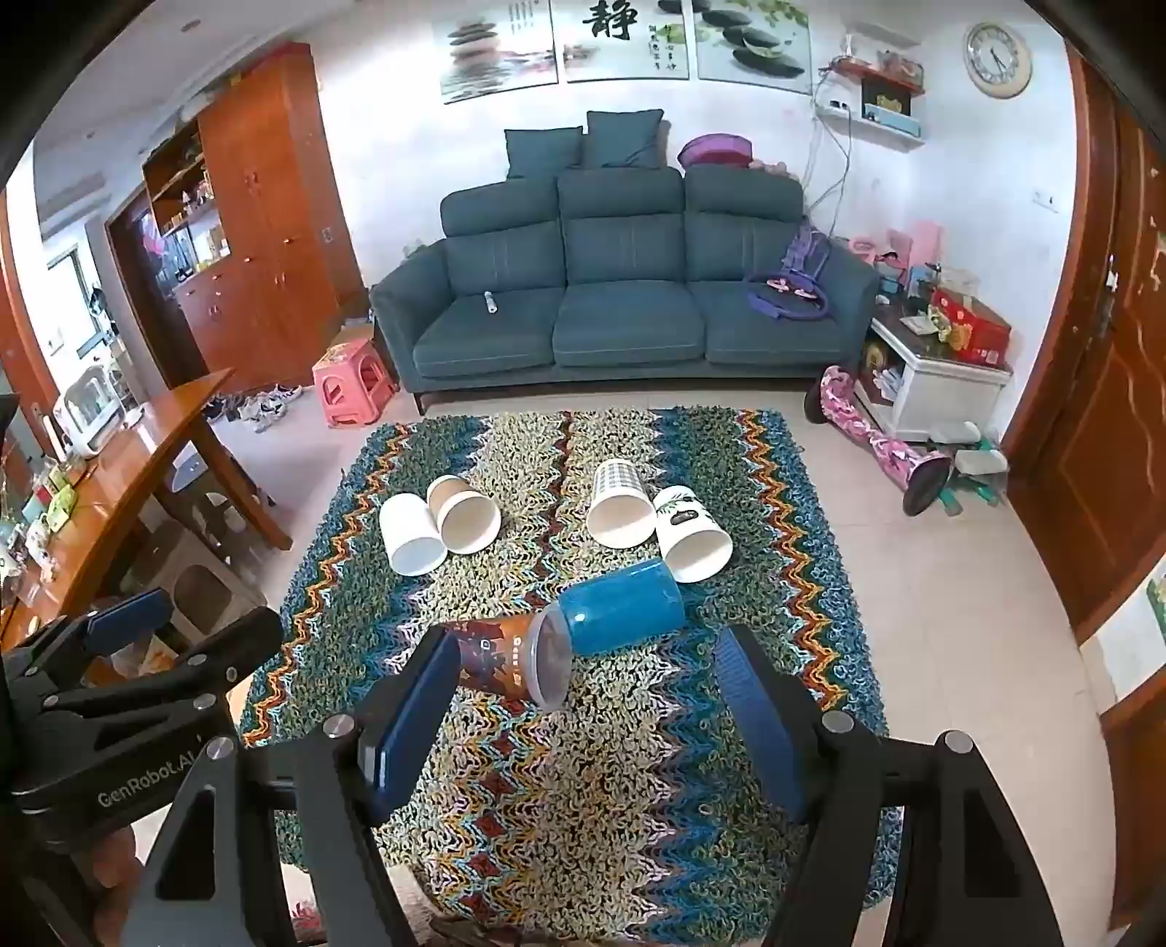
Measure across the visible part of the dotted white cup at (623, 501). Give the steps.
Real size ~ 6.5 cm
Edges: (586, 519), (645, 492)
Size in pixels = sqrt((645 - 586)**2 + (519 - 492)**2) = 65 px
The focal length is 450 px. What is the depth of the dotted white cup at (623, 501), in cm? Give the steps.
Depth = focal length * real size / size in pixels = 450 * 6.5 / 65 = 45.0 cm
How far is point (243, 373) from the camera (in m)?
2.19
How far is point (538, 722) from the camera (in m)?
0.35
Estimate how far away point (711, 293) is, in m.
1.66
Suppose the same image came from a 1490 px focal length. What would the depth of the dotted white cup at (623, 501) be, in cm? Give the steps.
Depth = focal length * real size / size in pixels = 1490 * 6.5 / 65 = 149.0 cm
